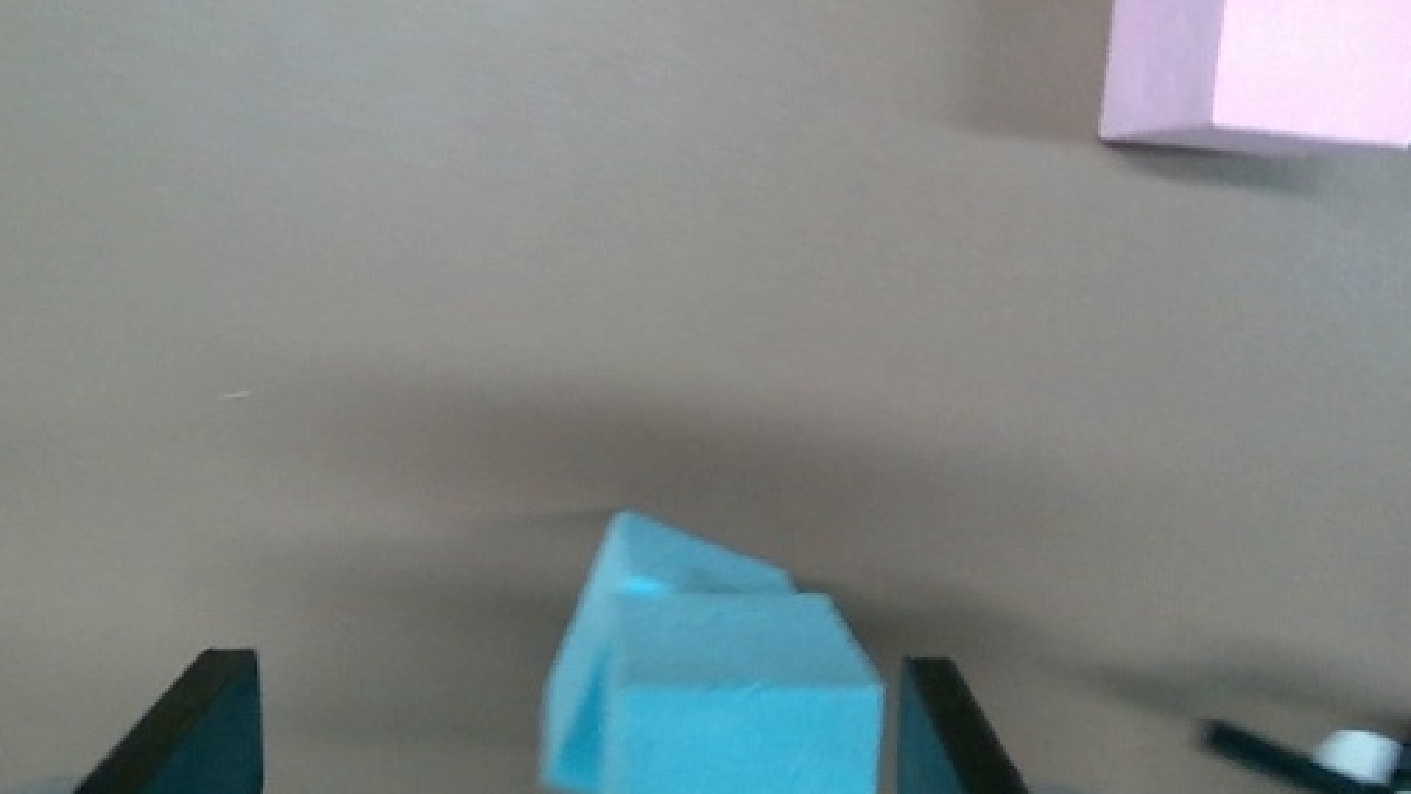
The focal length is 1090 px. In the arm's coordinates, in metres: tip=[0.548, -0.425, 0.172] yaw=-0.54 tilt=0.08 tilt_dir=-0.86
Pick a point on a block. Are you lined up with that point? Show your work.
Block: pixel (1272, 20)
Going straight down, the gripper lands at: (575, 402)
Gap right in the image ≈ 0.188 m
Gap up in the image ≈ 0.109 m
Image right, in the arm's axes = (cos(yaw), sin(yaw)) = (cos(-0.54), sin(-0.54)) = (0.858, -0.514)
Image up, in the arm's axes = (-sin(yaw), cos(yaw)) = (0.514, 0.858)
Move = gap right × image right + gap up × image up = 0.188 × (0.858, -0.514) + 0.109 × (0.514, 0.858) = (0.217, -0.003) m
Goal = tip + move = (0.548, -0.425) + (0.217, -0.003) = (0.765, -0.428) m
Distance to move = √(0.217² + (-0.003)²) = 0.217 m
Lined up (within 0.02 m)? 0.217 ≥ 0.02, so no
